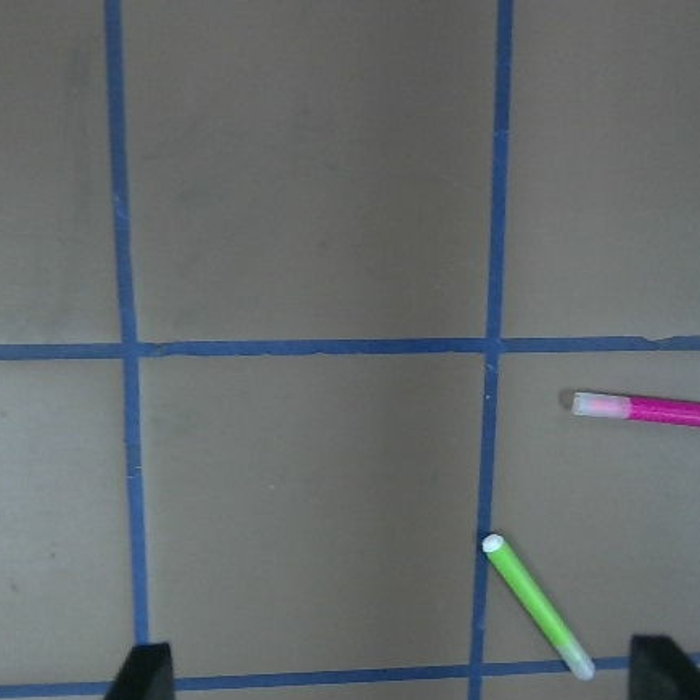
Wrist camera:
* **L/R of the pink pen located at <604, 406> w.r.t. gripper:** right
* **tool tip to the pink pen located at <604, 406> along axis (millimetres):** 351
